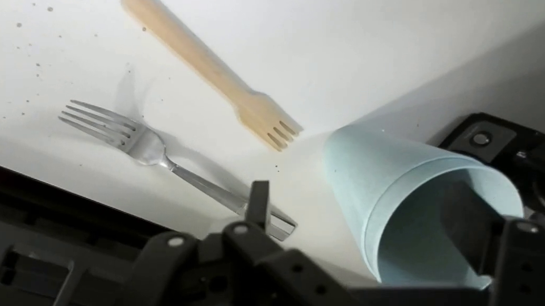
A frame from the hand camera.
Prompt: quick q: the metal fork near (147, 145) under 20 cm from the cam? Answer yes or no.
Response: No.

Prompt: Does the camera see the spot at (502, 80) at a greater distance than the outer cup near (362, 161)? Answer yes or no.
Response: Yes.

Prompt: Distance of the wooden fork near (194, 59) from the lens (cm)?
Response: 28.8

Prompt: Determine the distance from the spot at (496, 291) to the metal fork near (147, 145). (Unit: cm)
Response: 26.3

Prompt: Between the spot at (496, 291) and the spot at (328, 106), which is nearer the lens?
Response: spot at (496, 291)

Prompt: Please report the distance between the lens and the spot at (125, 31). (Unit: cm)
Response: 27.3

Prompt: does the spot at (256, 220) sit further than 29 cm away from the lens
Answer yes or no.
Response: No.

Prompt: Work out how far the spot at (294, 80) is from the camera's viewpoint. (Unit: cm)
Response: 30.7

